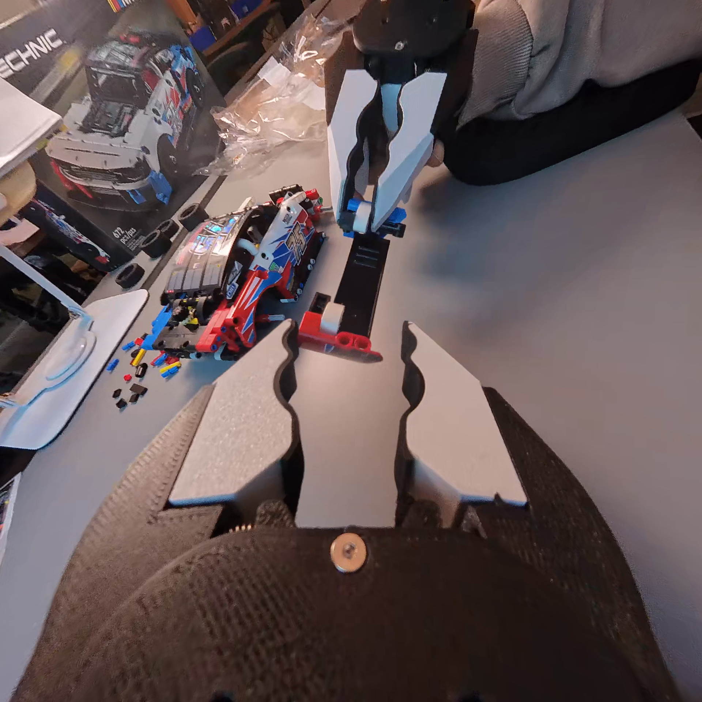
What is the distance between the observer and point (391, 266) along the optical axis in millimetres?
259

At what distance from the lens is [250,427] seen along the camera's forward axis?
0.257 ft

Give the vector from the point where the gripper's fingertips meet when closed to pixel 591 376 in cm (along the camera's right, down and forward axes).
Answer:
(12.7, 2.8, 0.3)

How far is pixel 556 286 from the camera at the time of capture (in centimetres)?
19.0

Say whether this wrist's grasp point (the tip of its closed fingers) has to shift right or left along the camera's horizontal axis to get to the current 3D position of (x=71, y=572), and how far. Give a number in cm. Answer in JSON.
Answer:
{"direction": "left", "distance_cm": 4.8}

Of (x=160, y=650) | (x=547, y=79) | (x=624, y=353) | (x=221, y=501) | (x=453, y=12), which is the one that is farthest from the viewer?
(x=547, y=79)

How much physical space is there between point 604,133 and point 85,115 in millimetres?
655

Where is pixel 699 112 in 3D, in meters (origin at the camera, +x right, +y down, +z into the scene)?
(0.264, -0.181, 0.223)

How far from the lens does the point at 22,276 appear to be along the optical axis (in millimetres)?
1486

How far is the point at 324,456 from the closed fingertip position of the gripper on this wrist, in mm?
91

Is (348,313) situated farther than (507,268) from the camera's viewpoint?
No

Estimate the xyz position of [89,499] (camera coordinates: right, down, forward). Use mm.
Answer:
(-220, 124, 247)

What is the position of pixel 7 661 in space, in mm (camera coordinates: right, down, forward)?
(-228, 206, 196)

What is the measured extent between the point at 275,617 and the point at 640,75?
380 mm

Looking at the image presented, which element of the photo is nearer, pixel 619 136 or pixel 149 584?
pixel 149 584

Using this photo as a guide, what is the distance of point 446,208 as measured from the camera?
272 mm

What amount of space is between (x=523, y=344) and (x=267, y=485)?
17.0 centimetres

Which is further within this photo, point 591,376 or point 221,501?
point 591,376

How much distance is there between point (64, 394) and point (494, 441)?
46.7 centimetres

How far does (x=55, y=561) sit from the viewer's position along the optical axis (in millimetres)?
225

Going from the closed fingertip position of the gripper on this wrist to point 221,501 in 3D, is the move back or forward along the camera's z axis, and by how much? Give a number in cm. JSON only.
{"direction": "back", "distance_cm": 9.1}

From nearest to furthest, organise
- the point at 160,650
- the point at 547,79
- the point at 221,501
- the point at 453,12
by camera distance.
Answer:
the point at 160,650, the point at 221,501, the point at 453,12, the point at 547,79

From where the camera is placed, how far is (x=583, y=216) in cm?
21.0

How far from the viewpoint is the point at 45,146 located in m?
0.41

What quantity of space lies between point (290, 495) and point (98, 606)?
0.456 feet

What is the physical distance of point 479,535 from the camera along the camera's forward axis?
57 mm

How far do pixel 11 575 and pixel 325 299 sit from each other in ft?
1.11
